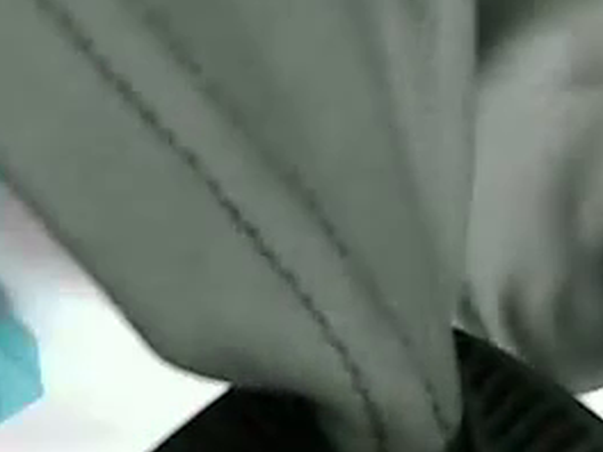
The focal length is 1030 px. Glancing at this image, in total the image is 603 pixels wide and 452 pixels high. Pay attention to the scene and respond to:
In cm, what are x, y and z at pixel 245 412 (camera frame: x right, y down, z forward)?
(-0.6, 1.9, 11.1)

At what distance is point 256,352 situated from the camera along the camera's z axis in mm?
110

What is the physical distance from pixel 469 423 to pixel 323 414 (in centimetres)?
1.6

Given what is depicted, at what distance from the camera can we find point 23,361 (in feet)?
0.610

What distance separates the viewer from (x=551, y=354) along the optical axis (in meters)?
0.184

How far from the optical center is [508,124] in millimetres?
157

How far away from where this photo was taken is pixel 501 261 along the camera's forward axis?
0.174m

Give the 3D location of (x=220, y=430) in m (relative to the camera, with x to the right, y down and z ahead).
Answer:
(-0.008, 0.021, 0.108)

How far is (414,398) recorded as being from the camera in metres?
0.112

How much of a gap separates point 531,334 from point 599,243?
21mm

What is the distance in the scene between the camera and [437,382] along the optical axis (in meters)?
0.114

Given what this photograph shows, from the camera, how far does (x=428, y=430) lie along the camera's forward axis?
114 millimetres

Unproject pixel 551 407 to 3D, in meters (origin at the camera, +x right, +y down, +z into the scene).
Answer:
(0.027, 0.020, 0.108)

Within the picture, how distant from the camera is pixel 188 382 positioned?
201mm
